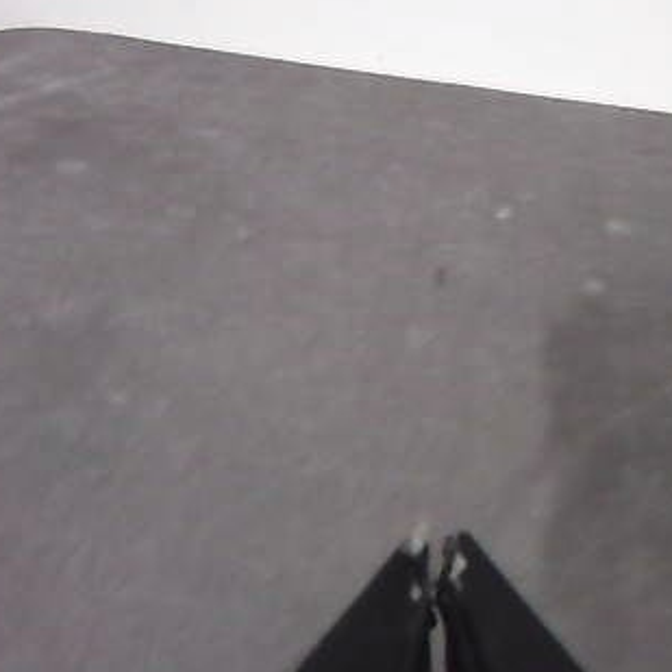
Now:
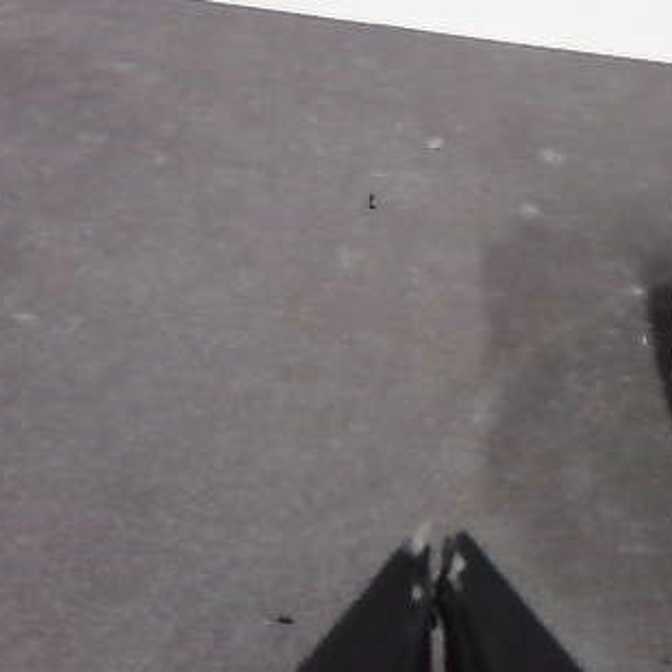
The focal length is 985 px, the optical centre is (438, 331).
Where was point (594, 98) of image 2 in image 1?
[663, 163]
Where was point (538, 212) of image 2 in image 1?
[603, 288]
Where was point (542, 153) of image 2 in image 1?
[609, 223]
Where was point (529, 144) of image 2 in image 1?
[596, 214]
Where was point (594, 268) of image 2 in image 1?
[657, 349]
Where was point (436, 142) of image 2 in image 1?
[504, 212]
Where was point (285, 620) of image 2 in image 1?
out of view
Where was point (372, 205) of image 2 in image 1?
[441, 280]
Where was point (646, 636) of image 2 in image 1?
out of view
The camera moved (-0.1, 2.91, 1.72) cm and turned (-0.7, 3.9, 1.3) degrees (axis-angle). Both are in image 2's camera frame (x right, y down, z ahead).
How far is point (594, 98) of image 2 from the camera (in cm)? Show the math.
Same point in image 1: (663, 163)
Lens distortion: small
Corrected for the turn = (663, 163) rotated by (0.7, -3.9, -1.3) degrees = (590, 149)
Shift in y = 149 - 98 = 51 px
Pixels from centre = 149 - 331 = -182 px
Depth = (focal length * move down - pixels from centre * move ahead) / shift = (985 * 2.91 - (-182) * 1.72) / 51 = (2866.35 - (-313.04)) / 51 = 3179.39 / 51 = 62.3 cm
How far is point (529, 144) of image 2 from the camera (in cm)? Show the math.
Same point in image 1: (596, 214)
Lens distortion: small
Corrected for the turn = (596, 214) rotated by (0.7, -3.9, -1.3) degrees = (525, 200)
Shift in y = 200 - 144 = 56 px
Pixels from centre = 200 - 331 = -131 px
Depth = (focal length * move down - pixels from centre * move ahead) / shift = (985 * 2.91 - (-131) * 1.72) / 56 = (2866.35 - (-225.32)) / 56 = 3091.67 / 56 = 55.2 cm
